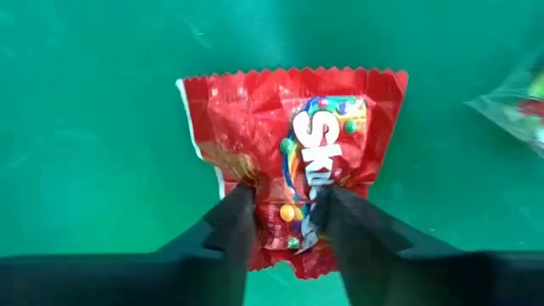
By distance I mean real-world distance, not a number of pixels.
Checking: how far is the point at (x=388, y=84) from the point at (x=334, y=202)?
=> 43 millimetres.
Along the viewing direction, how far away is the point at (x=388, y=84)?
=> 91 millimetres.
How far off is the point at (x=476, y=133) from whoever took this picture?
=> 108 millimetres.
